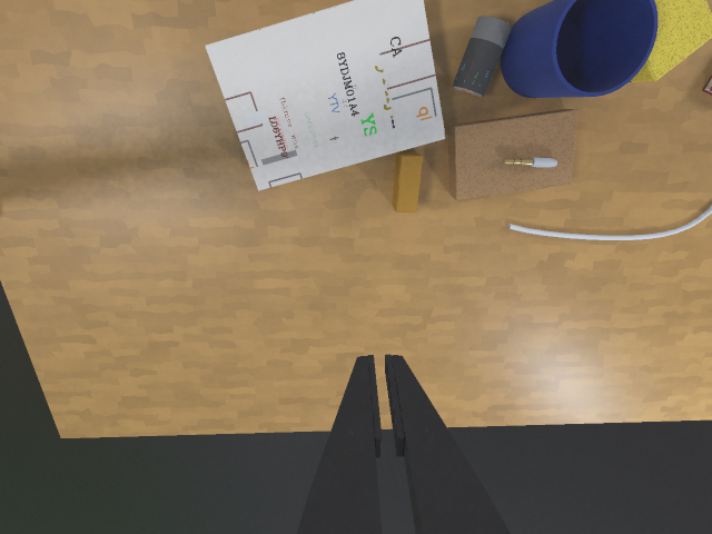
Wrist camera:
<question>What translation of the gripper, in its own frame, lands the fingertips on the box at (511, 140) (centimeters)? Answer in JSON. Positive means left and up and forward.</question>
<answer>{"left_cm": -15.6, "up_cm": 4.1, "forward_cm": 29.5}</answer>
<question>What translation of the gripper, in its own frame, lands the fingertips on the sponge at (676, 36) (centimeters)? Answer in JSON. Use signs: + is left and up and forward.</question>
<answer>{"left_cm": -28.8, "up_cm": 13.2, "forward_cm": 28.8}</answer>
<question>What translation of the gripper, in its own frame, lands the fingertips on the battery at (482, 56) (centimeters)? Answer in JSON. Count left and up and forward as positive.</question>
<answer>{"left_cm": -11.4, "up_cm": 11.6, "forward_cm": 29.0}</answer>
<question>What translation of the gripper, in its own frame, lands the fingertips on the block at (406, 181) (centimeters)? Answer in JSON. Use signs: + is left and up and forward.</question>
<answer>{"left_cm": -5.0, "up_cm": 0.2, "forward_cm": 28.6}</answer>
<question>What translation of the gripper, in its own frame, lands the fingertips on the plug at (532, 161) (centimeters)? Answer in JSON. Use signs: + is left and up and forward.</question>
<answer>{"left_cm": -17.8, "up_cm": 2.1, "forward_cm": 28.7}</answer>
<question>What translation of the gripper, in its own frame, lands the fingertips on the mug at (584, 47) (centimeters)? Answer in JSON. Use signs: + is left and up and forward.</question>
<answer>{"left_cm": -22.0, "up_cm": 12.5, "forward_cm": 31.3}</answer>
